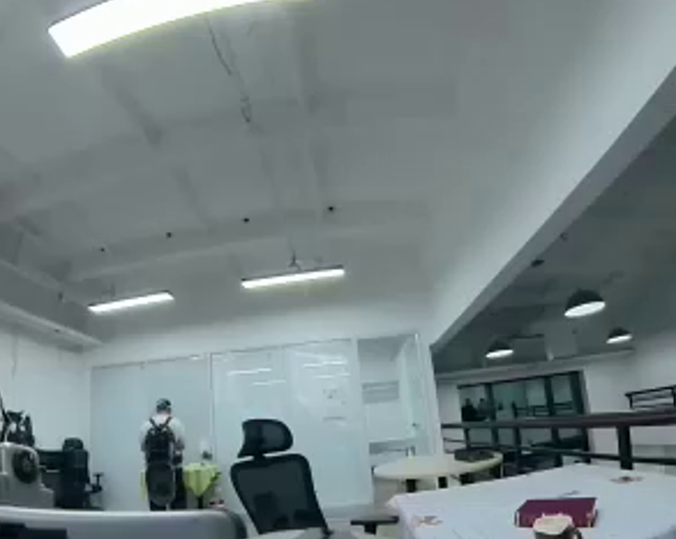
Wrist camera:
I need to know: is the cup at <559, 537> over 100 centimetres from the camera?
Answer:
No.
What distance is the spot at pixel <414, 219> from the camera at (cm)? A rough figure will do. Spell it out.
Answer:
Four hundred fifty-one centimetres.
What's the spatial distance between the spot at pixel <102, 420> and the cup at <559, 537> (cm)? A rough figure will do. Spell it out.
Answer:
Five hundred ninety centimetres.
